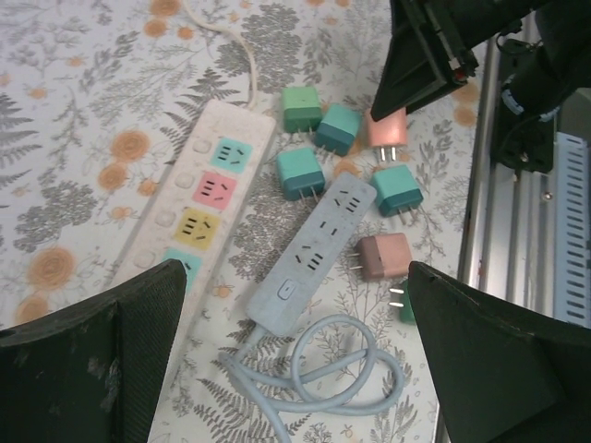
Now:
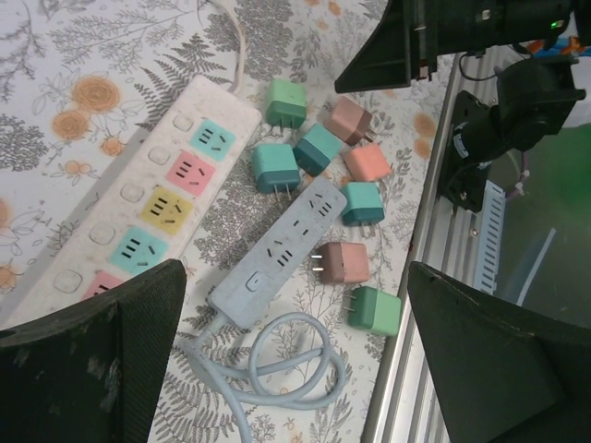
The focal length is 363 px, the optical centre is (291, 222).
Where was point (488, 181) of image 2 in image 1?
[560, 133]
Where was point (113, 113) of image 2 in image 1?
[145, 159]
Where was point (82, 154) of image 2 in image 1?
[124, 200]
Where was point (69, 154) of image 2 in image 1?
[114, 202]
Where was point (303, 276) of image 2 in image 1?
[343, 277]
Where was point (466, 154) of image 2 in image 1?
[521, 109]
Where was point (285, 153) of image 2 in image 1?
[306, 156]
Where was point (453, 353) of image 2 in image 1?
on the gripper
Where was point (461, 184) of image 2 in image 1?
[519, 144]
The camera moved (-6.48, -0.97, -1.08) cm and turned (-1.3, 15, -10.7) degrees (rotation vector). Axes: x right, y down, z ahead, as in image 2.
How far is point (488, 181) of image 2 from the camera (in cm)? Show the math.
Match in image 1: (560, 133)
Lens distortion: small
Without the rotation = (560, 133) rotated by (1.3, -15, 10.7) degrees = (446, 174)
Shift in x = 446 - 488 = -42 px
Pixels from centre = 446 - 291 = 155 px
Depth = (focal length × move right - pixels from centre × move ahead) / shift = (363 × (-6.48) - 155 × (-1.08)) / (-42) = (-2352.24 - (-167.4)) / (-42) = -2184.84 / (-42) = 52.0 cm
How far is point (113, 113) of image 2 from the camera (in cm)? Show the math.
Match in image 1: (145, 159)
Lens distortion: small
Without the rotation = (145, 159) rotated by (1.3, -15, 10.7) degrees = (36, 100)
Shift in x = 36 - 113 = -77 px
Pixels from centre = 36 - 291 = -255 px
Depth = (focal length × move right - pixels from centre × move ahead) / shift = (363 × (-6.48) - (-255) × (-1.08)) / (-77) = (-2352.24 - 275.4) / (-77) = -2627.64 / (-77) = 34.1 cm
